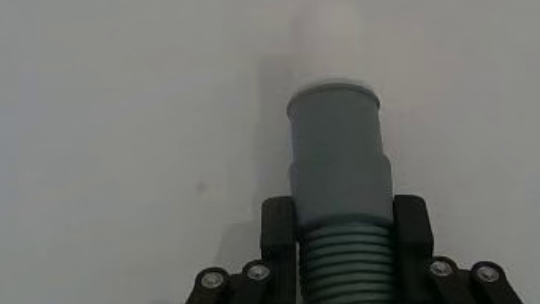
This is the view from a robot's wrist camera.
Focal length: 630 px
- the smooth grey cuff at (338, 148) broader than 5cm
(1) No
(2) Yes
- 1
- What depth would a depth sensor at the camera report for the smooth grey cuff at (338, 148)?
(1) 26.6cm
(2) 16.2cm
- 2
